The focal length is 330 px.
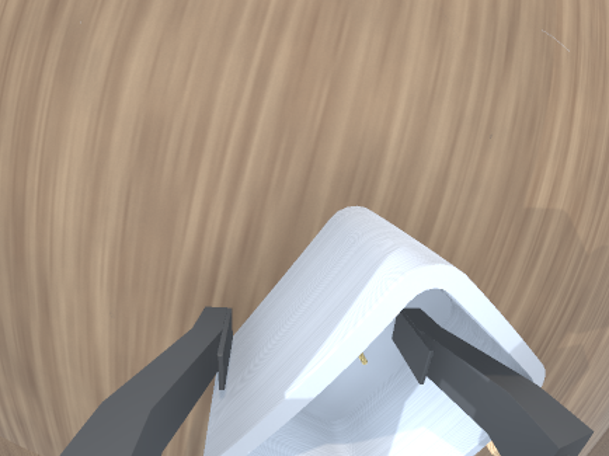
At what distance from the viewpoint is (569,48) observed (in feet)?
0.44

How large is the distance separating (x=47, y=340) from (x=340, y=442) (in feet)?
0.56

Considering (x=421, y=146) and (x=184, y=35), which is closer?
(x=184, y=35)

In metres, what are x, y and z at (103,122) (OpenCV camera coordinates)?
(-0.083, -0.046, 0.117)

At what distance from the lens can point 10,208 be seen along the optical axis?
118mm

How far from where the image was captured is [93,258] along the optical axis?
13.1 centimetres

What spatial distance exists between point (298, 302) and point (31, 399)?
0.648 ft

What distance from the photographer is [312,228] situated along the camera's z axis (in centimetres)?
14.1

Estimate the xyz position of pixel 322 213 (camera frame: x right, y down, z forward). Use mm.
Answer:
(7, -6, 140)

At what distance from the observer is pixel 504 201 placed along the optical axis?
0.15 meters

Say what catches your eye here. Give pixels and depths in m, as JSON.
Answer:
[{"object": "bin", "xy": [365, 400], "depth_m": 0.165}]

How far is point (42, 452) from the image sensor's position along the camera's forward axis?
0.517ft

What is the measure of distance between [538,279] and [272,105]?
178 mm

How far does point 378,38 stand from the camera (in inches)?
4.90

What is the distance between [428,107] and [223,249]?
0.11 meters

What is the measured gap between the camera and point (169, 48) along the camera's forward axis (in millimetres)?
114
